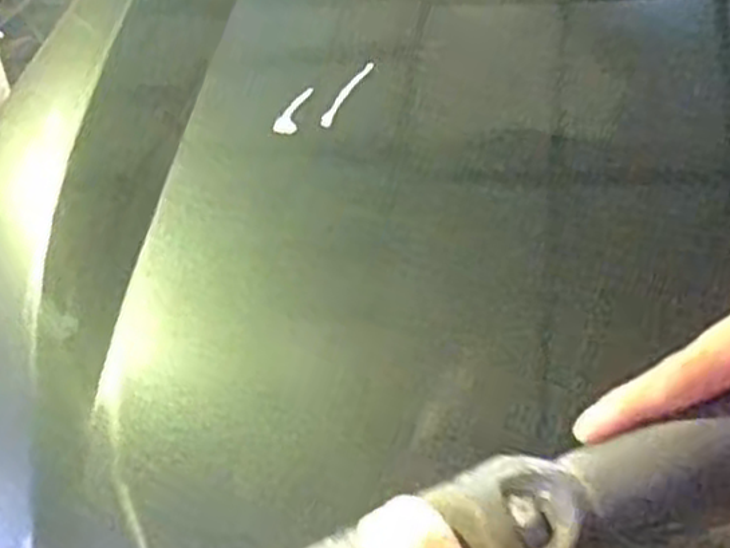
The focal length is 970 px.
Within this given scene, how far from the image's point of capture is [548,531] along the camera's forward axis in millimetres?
367

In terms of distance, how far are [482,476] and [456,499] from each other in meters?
0.014

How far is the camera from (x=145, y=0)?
6.899 ft

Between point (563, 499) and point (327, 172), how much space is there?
130.3 cm

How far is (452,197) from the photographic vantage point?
65.37 inches

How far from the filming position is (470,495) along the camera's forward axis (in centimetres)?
38.3

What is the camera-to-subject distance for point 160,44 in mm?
2167

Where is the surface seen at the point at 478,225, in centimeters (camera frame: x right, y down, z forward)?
(18.3, -7.9, 156.3)

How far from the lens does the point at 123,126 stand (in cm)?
179.6

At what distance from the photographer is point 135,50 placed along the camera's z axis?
217.2cm

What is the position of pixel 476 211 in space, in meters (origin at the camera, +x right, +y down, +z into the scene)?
(0.182, -0.105, 1.592)

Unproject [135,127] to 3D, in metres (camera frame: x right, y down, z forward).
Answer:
(-0.439, -0.280, 1.826)

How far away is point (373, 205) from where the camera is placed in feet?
5.408

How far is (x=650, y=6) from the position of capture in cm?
97.2
